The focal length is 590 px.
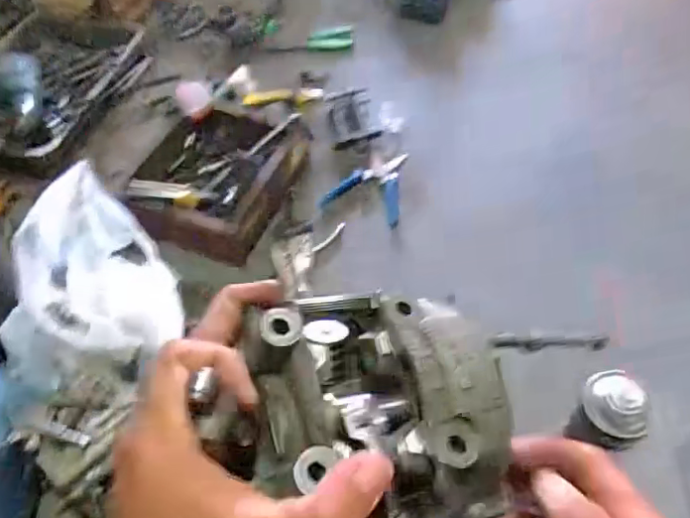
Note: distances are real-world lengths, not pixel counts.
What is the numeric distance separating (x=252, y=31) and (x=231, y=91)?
0.944 feet

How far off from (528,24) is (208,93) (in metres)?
0.723

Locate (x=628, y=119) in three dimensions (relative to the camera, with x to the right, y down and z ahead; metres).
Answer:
(0.536, -0.264, 1.119)

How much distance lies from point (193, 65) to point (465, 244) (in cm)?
71.2

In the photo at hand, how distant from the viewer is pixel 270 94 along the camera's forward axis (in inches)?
43.53

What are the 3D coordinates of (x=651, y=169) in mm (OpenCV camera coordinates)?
(569, -166, 1096)

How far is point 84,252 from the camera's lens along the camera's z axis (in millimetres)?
758

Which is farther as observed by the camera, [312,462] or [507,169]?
[507,169]

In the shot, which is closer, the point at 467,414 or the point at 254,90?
the point at 467,414

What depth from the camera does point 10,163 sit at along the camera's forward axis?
101.9 cm

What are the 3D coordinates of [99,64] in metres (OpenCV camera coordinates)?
(-0.482, -0.380, 1.160)

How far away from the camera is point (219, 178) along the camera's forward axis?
0.982m

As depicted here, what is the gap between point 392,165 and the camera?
100.9 centimetres

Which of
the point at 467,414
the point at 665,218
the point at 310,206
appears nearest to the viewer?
the point at 467,414

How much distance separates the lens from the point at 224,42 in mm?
1274

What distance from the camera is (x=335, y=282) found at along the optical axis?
38.10 inches

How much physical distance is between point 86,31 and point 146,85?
0.162 m

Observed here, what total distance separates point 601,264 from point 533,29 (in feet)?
1.720

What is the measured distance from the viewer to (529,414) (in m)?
1.220

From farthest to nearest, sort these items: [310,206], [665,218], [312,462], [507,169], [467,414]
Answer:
1. [507,169]
2. [665,218]
3. [310,206]
4. [467,414]
5. [312,462]

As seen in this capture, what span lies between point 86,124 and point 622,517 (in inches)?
42.78

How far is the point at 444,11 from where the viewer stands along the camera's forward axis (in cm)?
128.6

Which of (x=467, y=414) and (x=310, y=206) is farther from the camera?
(x=310, y=206)
